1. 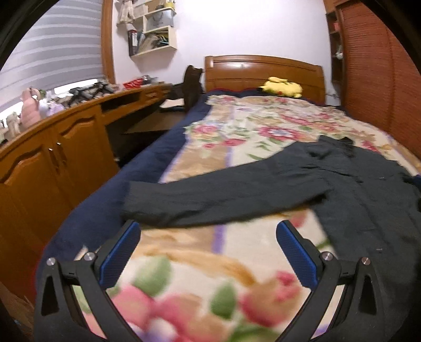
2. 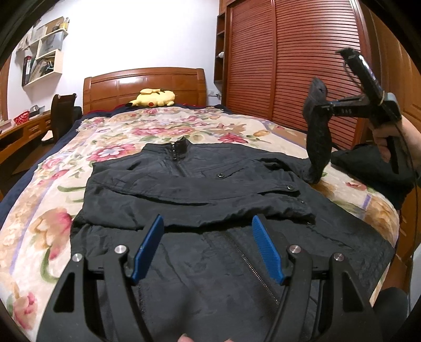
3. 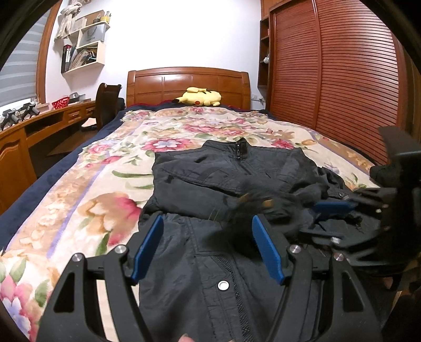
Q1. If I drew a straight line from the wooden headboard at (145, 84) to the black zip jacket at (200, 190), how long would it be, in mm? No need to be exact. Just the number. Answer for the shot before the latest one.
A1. 1696

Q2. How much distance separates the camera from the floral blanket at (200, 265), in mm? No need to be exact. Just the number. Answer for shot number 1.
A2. 184

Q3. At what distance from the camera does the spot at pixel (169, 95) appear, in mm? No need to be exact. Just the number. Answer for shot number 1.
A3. 1648

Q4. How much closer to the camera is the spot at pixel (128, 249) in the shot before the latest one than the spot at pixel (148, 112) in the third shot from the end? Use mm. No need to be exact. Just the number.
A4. 1329

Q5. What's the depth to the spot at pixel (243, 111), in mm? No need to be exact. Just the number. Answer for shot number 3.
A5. 1676

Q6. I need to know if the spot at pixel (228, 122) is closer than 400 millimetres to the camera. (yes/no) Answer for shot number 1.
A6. no

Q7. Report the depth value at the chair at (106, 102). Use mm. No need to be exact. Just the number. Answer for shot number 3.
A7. 1010

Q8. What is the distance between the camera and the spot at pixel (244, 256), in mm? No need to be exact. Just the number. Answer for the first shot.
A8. 191

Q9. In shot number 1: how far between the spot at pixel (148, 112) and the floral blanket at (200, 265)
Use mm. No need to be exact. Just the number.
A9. 1520

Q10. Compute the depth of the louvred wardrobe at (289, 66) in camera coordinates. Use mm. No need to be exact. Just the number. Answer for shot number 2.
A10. 805

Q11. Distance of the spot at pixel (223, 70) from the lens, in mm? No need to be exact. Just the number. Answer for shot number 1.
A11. 1541

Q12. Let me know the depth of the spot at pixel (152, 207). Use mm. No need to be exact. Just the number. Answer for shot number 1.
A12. 256

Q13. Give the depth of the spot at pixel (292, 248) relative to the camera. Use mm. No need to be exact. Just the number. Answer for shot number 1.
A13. 78

